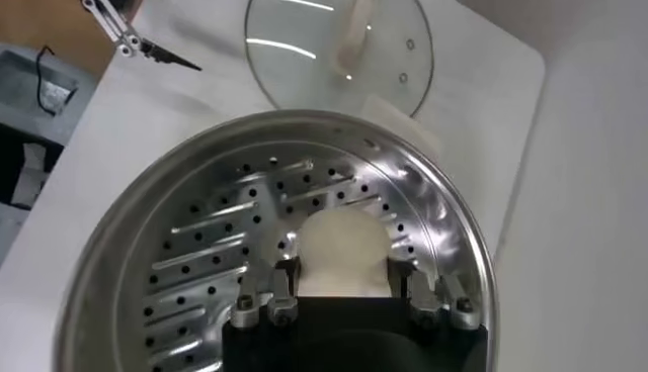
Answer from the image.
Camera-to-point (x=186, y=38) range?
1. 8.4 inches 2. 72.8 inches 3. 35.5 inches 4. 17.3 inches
4. 17.3 inches
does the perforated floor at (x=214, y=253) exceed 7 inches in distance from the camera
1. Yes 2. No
1. Yes
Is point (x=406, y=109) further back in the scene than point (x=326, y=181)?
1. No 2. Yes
2. Yes
